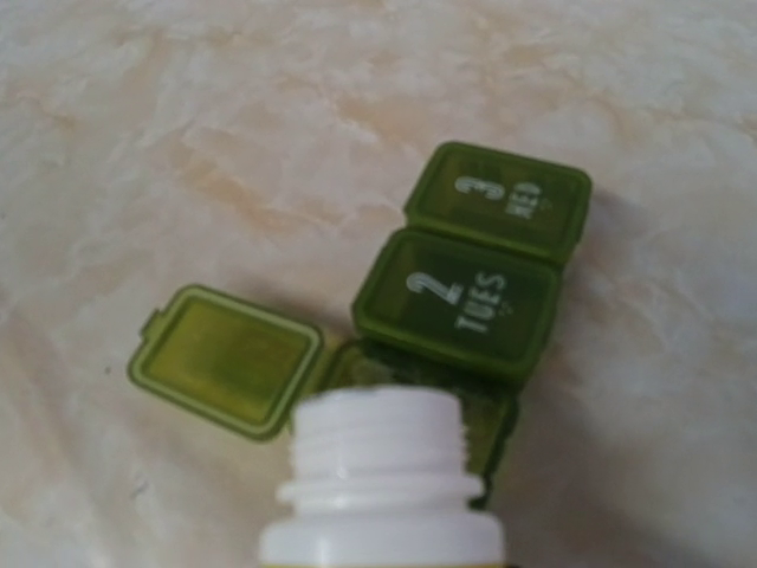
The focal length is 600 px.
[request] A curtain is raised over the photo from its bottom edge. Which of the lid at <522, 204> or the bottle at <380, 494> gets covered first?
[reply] the bottle
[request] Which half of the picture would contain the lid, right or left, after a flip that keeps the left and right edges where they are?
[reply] right
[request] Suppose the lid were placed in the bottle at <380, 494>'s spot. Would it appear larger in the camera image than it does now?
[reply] yes
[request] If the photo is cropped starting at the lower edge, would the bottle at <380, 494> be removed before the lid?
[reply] yes
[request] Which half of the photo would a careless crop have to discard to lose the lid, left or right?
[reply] right
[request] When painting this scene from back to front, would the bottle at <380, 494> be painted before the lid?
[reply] no
